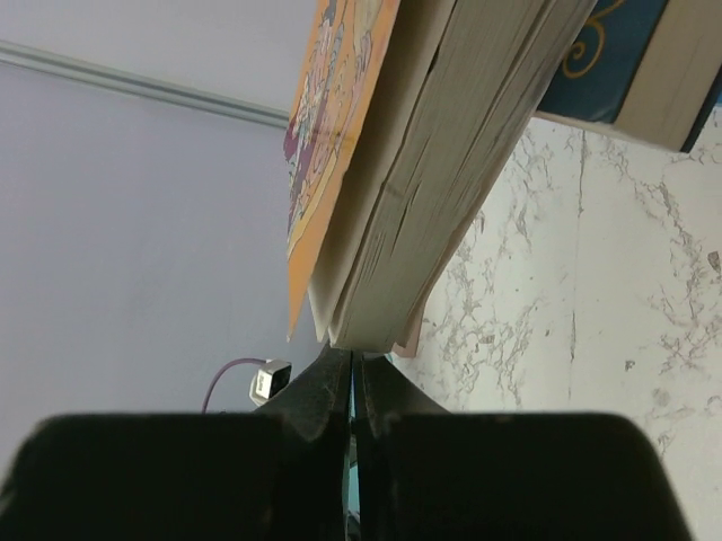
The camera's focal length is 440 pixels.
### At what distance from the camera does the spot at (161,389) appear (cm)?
84.2 cm

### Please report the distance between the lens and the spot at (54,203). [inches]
30.2 in

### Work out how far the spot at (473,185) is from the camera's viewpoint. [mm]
84 mm

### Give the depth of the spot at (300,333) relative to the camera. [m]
0.955 m

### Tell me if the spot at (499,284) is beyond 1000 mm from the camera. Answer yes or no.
no

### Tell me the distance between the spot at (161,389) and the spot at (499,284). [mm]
674 mm

